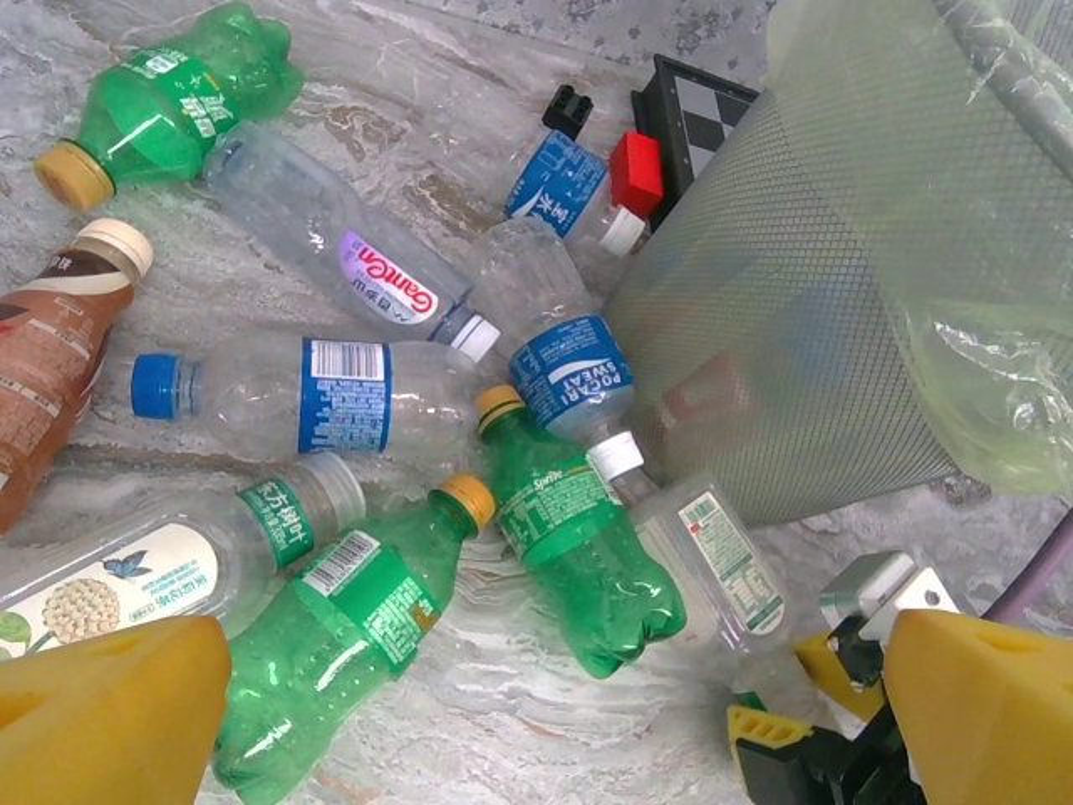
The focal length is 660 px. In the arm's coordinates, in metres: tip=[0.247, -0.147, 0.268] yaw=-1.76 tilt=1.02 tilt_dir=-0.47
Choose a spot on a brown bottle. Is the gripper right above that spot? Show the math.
Brown bottle: pixel (52, 359)
Going straight down, the gripper lands at: (341, 725)
Error right in the image ≈ -0.137 m
Error up in the image ≈ 0.132 m
Image right, in the arm's axes = (cos(yaw), sin(yaw)) = (cos(-1.76), sin(-1.76)) = (-0.188, -0.982)
Image up, in the arm's axes = (-sin(yaw), cos(yaw)) = (0.982, -0.188)
Move = error right · image right + error up · image up = -0.137 · (-0.188, -0.982) + 0.132 · (0.982, -0.188) = (0.155, 0.110) m
Goal = tip + move = (0.247, -0.147) + (0.155, 0.110) = (0.402, -0.037) m
Length of the move = √(0.155² + 0.110²) = 0.190 m
Lined up (within 0.02 m)? 0.190 ≥ 0.02, so no
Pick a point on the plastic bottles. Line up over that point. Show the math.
Plastic bottles: pixel (361, 398)
Going straight down, the gripper lands at: (341, 725)
Error right in the image ≈ -0.013 m, ignoring height (the point only appears right of the landing spot because of the viewpoint)
Error up in the image ≈ 0.138 m
Image right, in the arm's axes = (cos(yaw), sin(yaw)) = (cos(-1.76), sin(-1.76)) = (-0.188, -0.982)
Image up, in the arm's axes = (-sin(yaw), cos(yaw)) = (0.982, -0.188)
Move = error right · image right + error up · image up = -0.013 · (-0.188, -0.982) + 0.138 · (0.982, -0.188) = (0.138, -0.013) m
Goal = tip + move = (0.247, -0.147) + (0.138, -0.013) = (0.385, -0.160) m
Length of the move = √(0.138² + (-0.013)²) = 0.139 m
Lined up already (within 0.02 m)? 0.139 ≥ 0.02, so no
